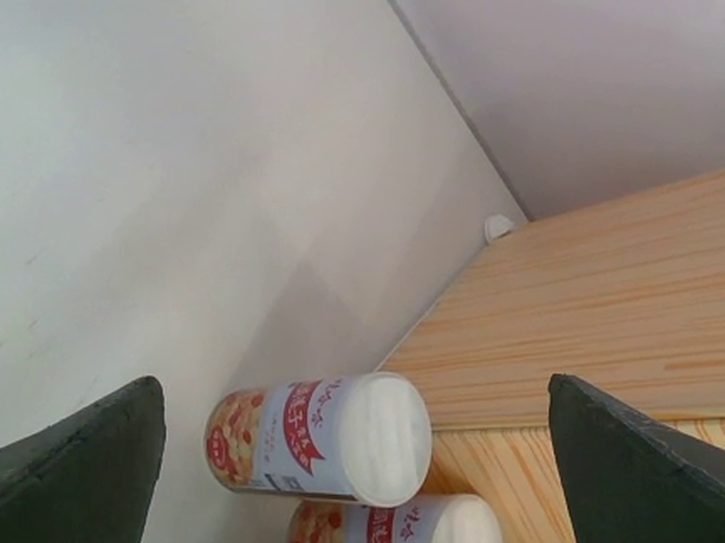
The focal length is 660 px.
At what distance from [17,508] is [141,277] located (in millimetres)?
305

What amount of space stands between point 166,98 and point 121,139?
0.152ft

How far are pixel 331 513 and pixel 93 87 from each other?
28.7 cm

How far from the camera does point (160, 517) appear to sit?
0.351 meters

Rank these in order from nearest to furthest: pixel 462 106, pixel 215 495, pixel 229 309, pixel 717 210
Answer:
pixel 215 495 < pixel 229 309 < pixel 717 210 < pixel 462 106

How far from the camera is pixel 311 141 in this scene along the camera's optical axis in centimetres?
49.8

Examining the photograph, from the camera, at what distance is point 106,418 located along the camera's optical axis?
11.5cm

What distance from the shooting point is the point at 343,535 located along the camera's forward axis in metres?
0.372

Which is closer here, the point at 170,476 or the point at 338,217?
the point at 170,476

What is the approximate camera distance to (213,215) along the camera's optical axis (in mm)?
421

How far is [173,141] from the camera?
412 mm

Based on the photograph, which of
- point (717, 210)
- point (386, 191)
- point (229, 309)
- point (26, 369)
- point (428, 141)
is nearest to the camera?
point (26, 369)

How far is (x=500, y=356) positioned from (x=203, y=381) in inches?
7.25

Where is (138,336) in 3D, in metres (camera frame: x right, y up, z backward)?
(-0.126, -0.037, -0.366)

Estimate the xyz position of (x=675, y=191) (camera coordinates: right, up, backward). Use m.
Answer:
(0.246, 0.062, -0.515)

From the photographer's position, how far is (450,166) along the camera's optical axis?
2.039ft

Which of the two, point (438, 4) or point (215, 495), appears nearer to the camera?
point (215, 495)

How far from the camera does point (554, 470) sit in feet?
1.083

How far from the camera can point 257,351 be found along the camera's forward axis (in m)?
0.422

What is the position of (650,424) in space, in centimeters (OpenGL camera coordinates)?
(5.0, -2.7, -11.2)

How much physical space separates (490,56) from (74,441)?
0.604 metres

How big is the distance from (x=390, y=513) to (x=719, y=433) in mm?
176

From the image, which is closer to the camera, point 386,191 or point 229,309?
point 229,309
